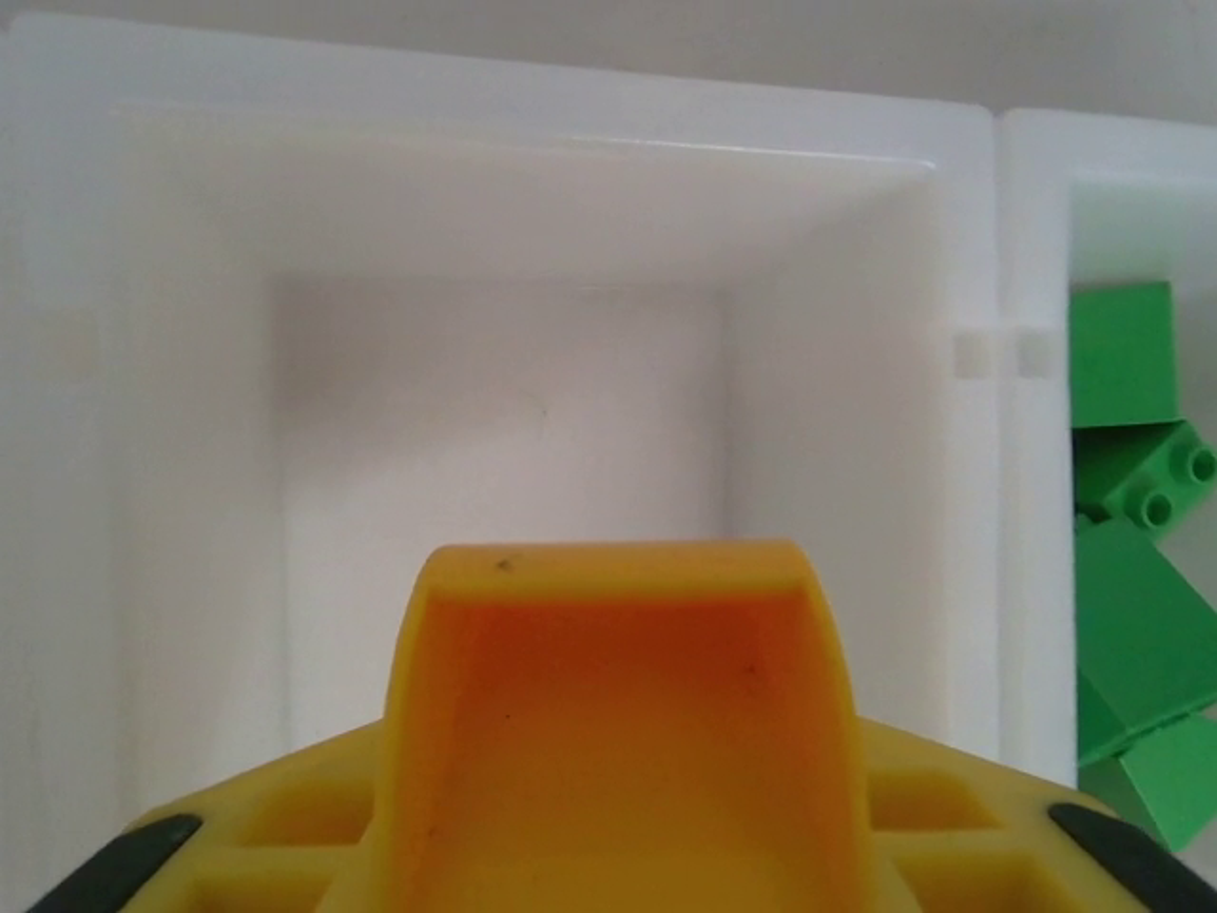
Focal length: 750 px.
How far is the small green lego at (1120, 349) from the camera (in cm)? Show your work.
Physical size ≈ 3.1 cm
Endpoints: (1116, 287), (1126, 425)
Size in the image = √((1126 - 1116)² + (425 - 287)²) = 138 px
Distance = focal length · physical size / size in the image = 750 · 3.1 / 138 = 16.8 cm
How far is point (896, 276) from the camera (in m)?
0.113
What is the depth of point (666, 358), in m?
0.172
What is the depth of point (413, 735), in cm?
6.1
